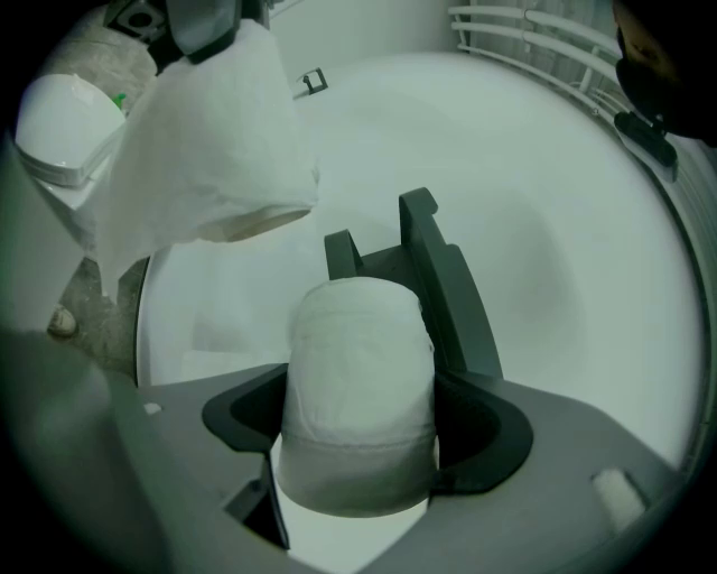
Distance between the white toilet paper roll @ 359,392 and pixel 494,303 please
=> about 7.3 in
Distance between pixel 417,185 and pixel 261,306 please
=> about 11.5 in
Distance between pixel 511,265 and pixel 484,361 please
=> about 6.5 in
Distance between pixel 474,150 and pixel 243,268 please
=> about 18.2 in
which one is more distant the white toilet paper roll @ 359,392 or pixel 511,265
=> pixel 511,265
Looking at this photo, what's the depth of pixel 484,361?
=> about 2.8 in
the depth at pixel 243,268?
=> about 10.0 in
